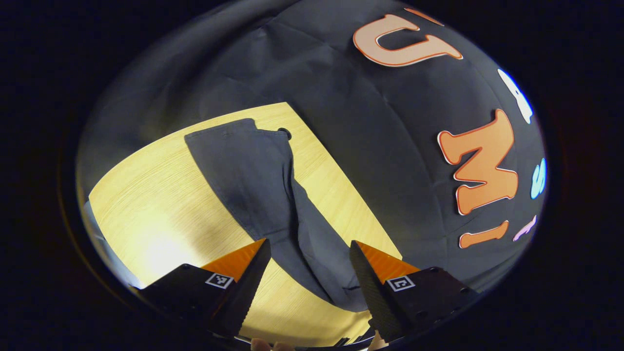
The distance between the lens and the point at (x=320, y=281) is 34 centimetres.
The distance between the lens and the point at (x=328, y=256) is 41 centimetres.
The distance between the lens and the point at (x=424, y=184) is 47 centimetres.
The distance between the lens and the point at (x=352, y=209) is 61 centimetres.
The distance between the lens and the point at (x=300, y=156) is 54 centimetres.
The distance between the lens and the point at (x=215, y=211) is 28 centimetres.
Along the camera's viewing axis, the point at (x=363, y=135) is 52 centimetres out.
